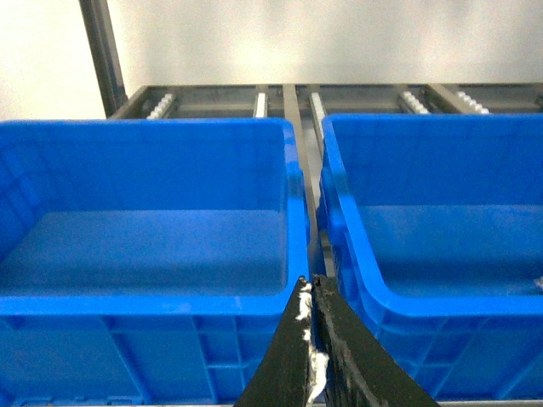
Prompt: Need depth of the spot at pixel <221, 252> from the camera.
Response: 19.3 in or so.

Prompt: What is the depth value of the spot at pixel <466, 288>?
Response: Looks like 17.2 in.

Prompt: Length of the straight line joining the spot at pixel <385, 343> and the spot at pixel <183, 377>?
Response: ~6.5 in

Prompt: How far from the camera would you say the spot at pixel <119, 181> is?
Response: Approximately 20.9 in.

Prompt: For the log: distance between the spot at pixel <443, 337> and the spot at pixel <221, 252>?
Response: Somewhere around 12.5 in.

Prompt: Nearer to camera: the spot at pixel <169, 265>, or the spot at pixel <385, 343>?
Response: The spot at pixel <385, 343> is closer to the camera.

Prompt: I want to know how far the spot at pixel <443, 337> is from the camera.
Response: Looks like 9.4 in.

